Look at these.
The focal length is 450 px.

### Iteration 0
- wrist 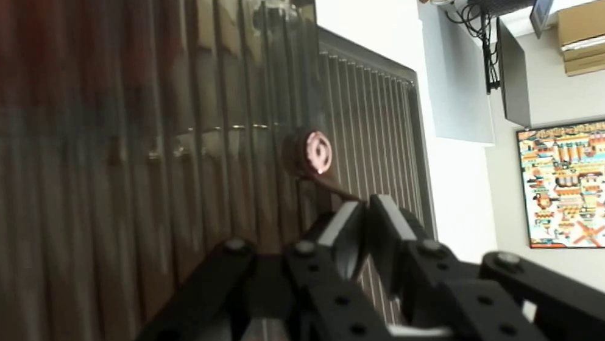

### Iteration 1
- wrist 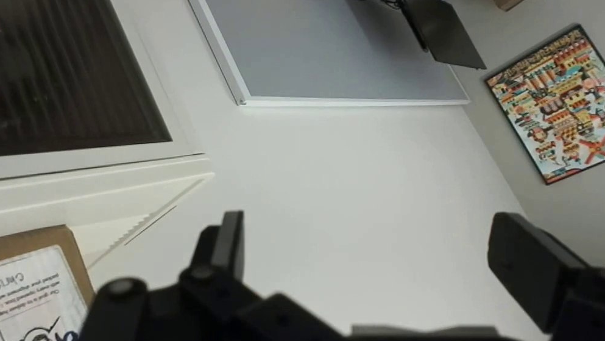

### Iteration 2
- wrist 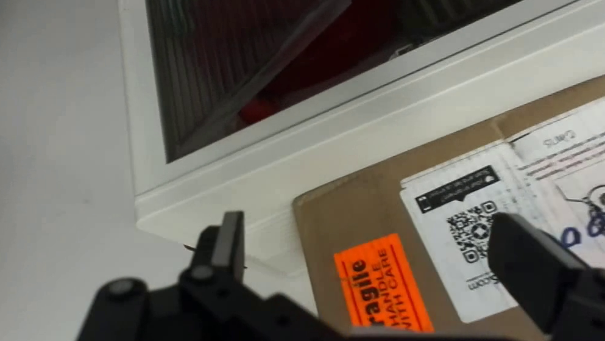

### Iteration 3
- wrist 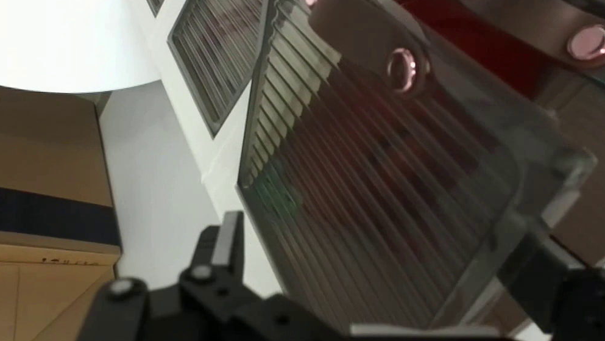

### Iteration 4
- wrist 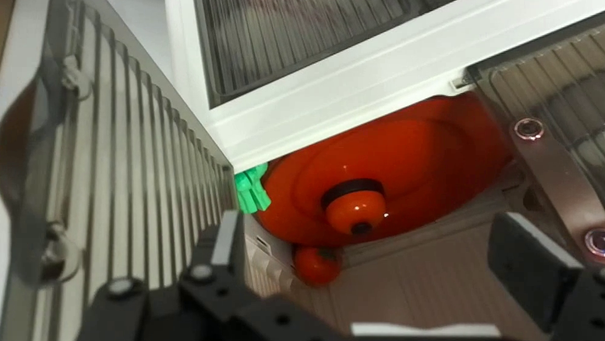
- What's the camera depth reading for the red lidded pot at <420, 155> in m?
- 0.457 m
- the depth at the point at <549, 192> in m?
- 0.257 m
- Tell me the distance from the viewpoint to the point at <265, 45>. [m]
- 0.421 m
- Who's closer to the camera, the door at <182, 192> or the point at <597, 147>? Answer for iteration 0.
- the door at <182, 192>
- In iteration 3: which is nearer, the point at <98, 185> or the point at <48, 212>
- the point at <48, 212>
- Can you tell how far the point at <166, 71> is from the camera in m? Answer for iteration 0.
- 0.147 m
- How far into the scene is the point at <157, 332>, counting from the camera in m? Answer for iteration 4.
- 0.106 m
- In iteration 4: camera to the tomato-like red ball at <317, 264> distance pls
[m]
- 0.548 m
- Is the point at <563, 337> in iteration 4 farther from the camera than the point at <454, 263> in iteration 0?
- no
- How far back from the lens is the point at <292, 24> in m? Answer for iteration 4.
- 0.422 m
